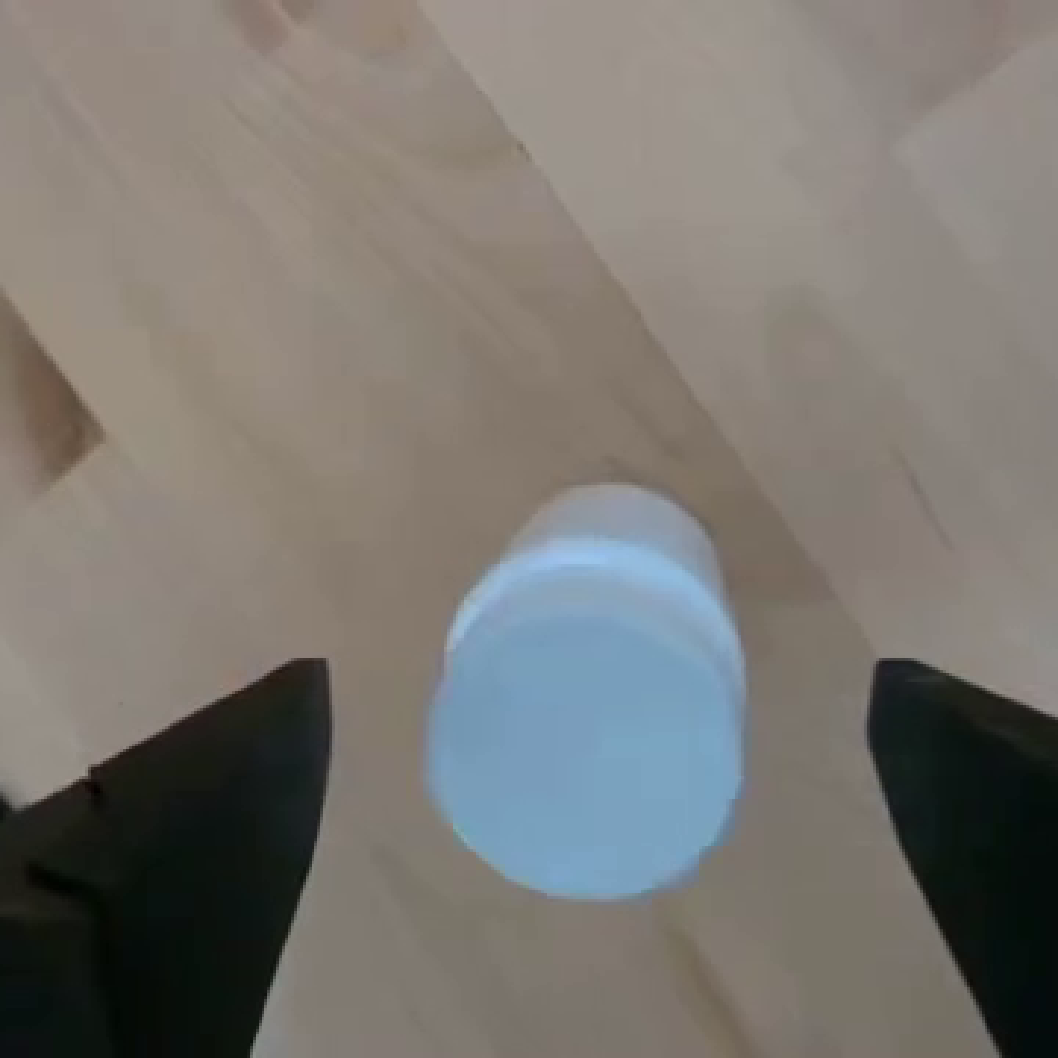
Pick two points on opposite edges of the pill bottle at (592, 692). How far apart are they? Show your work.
Real span ≈ 3.6 cm
Opposite edges: (436, 692), (745, 692)
Span in pixels = 745 − 436 = 309 px
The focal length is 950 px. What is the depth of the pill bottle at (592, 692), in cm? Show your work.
Depth = focal length × real span / span in pixels = 950 × 3.6 / 309 = 11.1 cm
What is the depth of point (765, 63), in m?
0.15
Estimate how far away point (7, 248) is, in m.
0.17
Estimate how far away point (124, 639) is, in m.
0.19
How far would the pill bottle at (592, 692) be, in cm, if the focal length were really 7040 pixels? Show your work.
Depth = focal length × real span / span in pixels = 7040 × 3.6 / 309 = 82.0 cm
